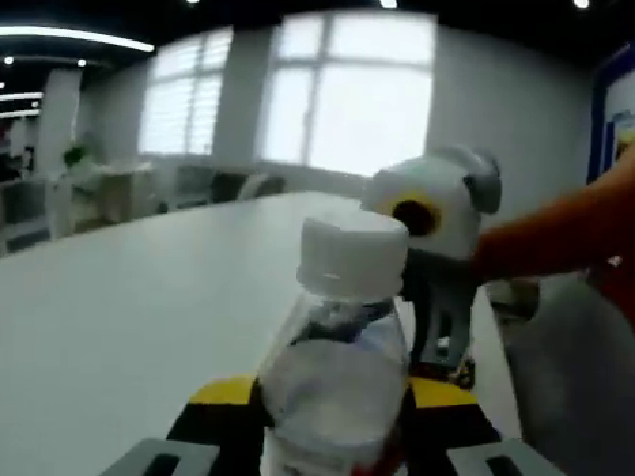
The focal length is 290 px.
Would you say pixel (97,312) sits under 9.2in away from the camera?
no
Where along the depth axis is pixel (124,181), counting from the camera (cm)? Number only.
265.3
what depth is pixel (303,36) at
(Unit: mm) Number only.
2554
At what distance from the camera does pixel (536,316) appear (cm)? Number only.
41.8
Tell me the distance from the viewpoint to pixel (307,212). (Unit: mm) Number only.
1454
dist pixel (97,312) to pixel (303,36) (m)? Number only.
3.166
